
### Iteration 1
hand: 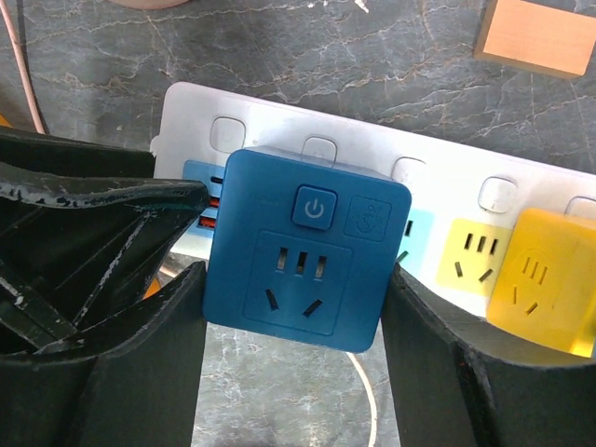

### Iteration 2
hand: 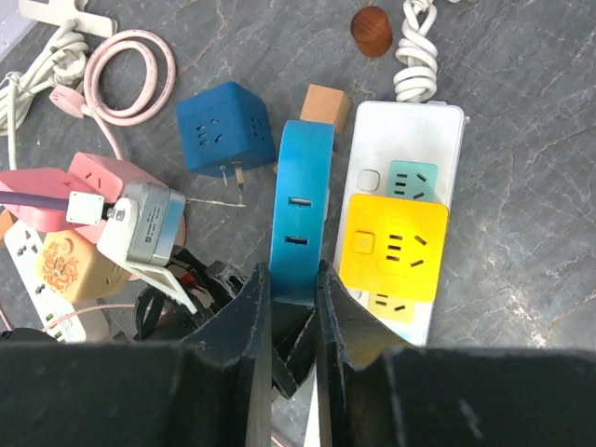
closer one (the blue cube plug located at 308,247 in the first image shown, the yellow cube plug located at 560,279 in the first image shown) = blue cube plug
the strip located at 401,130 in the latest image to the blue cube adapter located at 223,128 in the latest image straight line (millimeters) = 137
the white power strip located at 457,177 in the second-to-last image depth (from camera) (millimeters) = 181
